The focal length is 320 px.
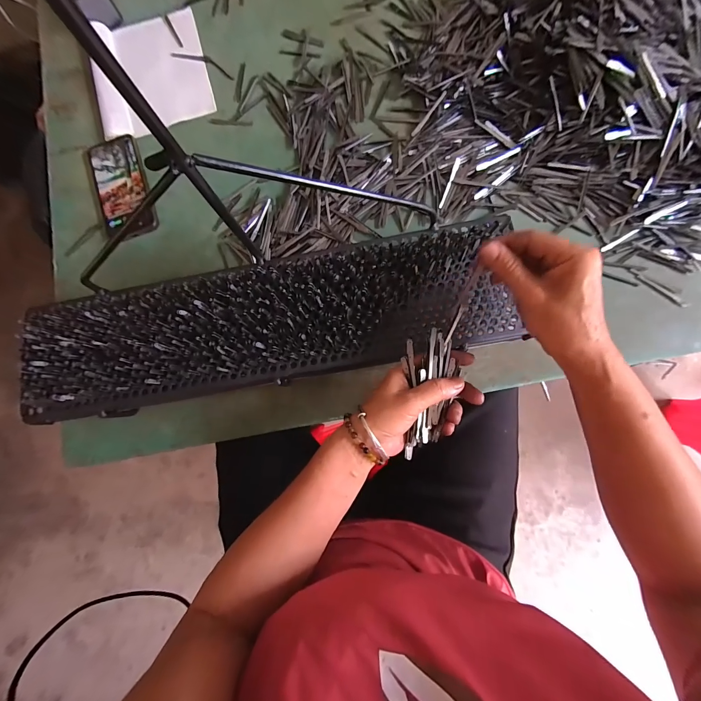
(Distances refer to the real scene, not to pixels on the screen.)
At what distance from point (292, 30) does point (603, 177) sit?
51.1 cm

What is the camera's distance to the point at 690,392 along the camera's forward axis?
924mm

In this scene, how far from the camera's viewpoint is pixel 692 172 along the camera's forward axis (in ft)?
1.332

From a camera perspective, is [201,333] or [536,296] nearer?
[536,296]

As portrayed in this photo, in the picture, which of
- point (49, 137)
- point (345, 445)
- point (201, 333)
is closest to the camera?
point (345, 445)

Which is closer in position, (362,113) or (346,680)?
(346,680)

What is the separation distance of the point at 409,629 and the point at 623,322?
1.437 feet

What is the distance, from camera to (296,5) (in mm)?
505

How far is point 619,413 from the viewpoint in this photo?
0.814 feet

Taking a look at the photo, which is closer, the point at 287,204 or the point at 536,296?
the point at 536,296

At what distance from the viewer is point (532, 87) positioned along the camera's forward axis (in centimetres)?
43.7

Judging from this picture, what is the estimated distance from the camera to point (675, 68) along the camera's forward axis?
0.382 meters

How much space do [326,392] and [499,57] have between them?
0.504m

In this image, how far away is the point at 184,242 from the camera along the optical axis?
0.461m

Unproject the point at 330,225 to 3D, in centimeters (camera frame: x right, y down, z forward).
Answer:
(-2.8, -17.5, 44.7)

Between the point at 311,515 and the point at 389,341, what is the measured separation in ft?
0.645

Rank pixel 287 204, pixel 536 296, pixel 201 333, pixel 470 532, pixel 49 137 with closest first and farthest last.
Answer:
pixel 536 296
pixel 201 333
pixel 470 532
pixel 287 204
pixel 49 137

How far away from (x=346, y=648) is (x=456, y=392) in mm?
209

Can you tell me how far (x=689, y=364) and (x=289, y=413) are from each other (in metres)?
1.237

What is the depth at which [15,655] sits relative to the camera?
3.306 ft

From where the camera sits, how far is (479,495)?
42.3 cm

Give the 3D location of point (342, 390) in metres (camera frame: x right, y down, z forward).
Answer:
(-0.011, 0.053, 0.421)

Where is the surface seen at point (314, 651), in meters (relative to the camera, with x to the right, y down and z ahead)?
(-0.023, 0.195, 0.206)
